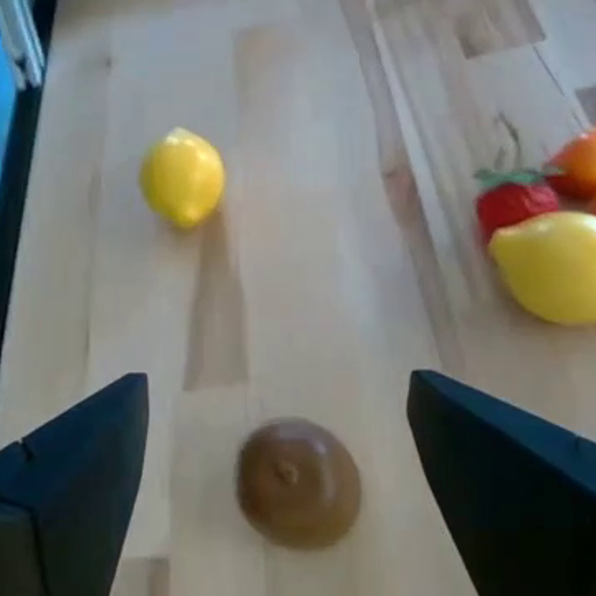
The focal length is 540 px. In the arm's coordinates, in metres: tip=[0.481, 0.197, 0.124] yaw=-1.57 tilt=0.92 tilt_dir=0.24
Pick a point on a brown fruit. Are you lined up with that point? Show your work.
Brown fruit: at (298, 474)
Where the gripper would land if lowered vertically: (350, 484)
Gap right in the image ≈ -0.016 m
Gap up in the image ≈ 0.002 m
Image right, in the arm's axes = (cos(yaw), sin(yaw)) = (cos(-1.57), sin(-1.57)) = (0.001, -1.000)
Image up, in the arm's axes = (-sin(yaw), cos(yaw)) = (1.000, 0.001)
Move = gap right × image right + gap up × image up = -0.016 × (0.001, -1.000) + 0.002 × (1.000, 0.001) = (0.002, 0.016) m
Target = tip + move = (0.481, 0.197) + (0.002, 0.016) = (0.483, 0.213) m
Distance to move = √(0.002² + 0.016²) = 0.016 m
Lined up (within 0.02 m)? 0.016 < 0.02, so yes
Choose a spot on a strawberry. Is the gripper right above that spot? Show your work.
Strawberry: at (519, 197)
Where the gripper would land if lowered vertically: (350, 484)
Gap right in the image ≈ 0.083 m
Gap up in the image ≈ 0.110 m
Image right, in the arm's axes = (cos(yaw), sin(yaw)) = (cos(-1.57), sin(-1.57)) = (0.001, -1.000)
Image up, in the arm's axes = (-sin(yaw), cos(yaw)) = (1.000, 0.001)
Move = gap right × image right + gap up × image up = 0.083 × (0.001, -1.000) + 0.110 × (1.000, 0.001) = (0.110, -0.083) m
Target = tip + move = (0.481, 0.197) + (0.110, -0.083) = (0.591, 0.114) m
Distance to move = √(0.110² + (-0.083)²) = 0.138 m
Lined up (within 0.02 m)? 0.138 ≥ 0.02, so no
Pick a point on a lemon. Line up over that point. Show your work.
Lemon: at (181, 176)
Where the gripper would land if lowered vertically: (350, 484)
Gap right in the image ≈ -0.064 m
Gap up in the image ≈ 0.146 m
Image right, in the arm's axes = (cos(yaw), sin(yaw)) = (cos(-1.57), sin(-1.57)) = (0.001, -1.000)
Image up, in the arm's axes = (-sin(yaw), cos(yaw)) = (1.000, 0.001)
Move = gap right × image right + gap up × image up = -0.064 × (0.001, -1.000) + 0.146 × (1.000, 0.001) = (0.146, 0.064) m
Target = tip + move = (0.481, 0.197) + (0.146, 0.064) = (0.627, 0.261) m
Distance to move = √(0.146² + 0.064²) = 0.159 m
Lined up before moving (within 0.02 m)? 0.159 ≥ 0.02, so no
